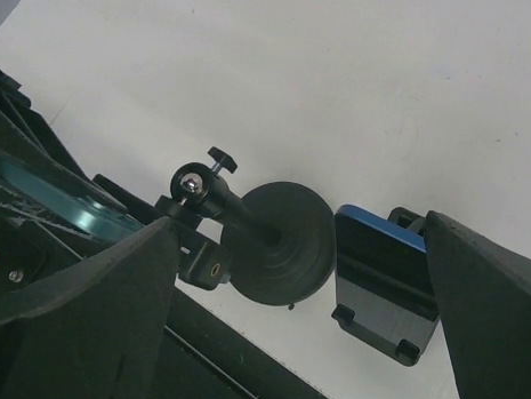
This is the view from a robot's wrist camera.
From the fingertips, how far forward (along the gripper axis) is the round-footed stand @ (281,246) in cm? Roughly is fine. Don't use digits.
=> Twelve centimetres.
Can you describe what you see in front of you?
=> I'm looking down at a pale, plain surface with a black mount on a round base near the middle. To its right is a dark holder with a blue top edge and two small lips at the bottom. Dark gripper parts come in from the lower left and right edges.
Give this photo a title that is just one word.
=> Stands
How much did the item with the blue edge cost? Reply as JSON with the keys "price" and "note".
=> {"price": null, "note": "I can't tell the price from the photo."}
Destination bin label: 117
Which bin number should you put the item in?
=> It should go in bin 117.
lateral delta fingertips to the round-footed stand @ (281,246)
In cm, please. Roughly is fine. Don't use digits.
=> Left two centimetres.
